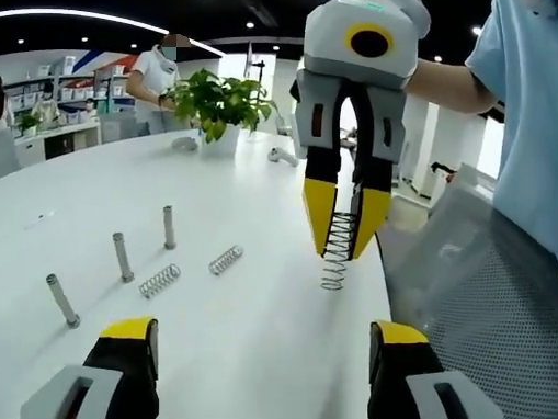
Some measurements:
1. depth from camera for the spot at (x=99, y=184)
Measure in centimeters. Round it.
44 centimeters from the camera.
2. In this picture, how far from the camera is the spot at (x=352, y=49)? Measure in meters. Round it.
Depth: 0.11 meters.
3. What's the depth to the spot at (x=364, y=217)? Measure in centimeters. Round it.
14 centimeters or so.
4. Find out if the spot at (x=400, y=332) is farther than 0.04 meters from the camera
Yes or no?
yes
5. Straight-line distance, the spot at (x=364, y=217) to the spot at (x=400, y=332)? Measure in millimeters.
Looks like 74 millimeters.
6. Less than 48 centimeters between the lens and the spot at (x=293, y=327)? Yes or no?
yes
